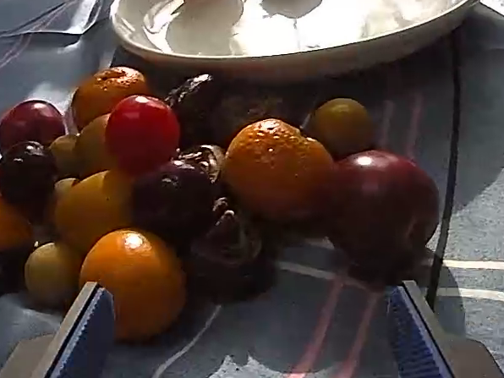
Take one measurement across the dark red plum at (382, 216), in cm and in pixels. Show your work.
Real size: about 3.9 cm
Endpoints: (323, 194), (431, 236)
Size in pixels = sqrt((431 - 323)^2 + (236 - 194)^2) = 116 px
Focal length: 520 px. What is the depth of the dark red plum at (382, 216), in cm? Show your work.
Distance from the camera = focal length * real size / size in pixels = 520 * 3.9 / 116 = 17.5 cm
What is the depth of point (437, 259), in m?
0.175
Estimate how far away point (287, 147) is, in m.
0.189
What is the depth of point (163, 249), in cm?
17.0
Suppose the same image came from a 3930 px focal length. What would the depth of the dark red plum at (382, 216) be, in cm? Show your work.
Distance from the camera = focal length * real size / size in pixels = 3930 * 3.9 / 116 = 132.1 cm
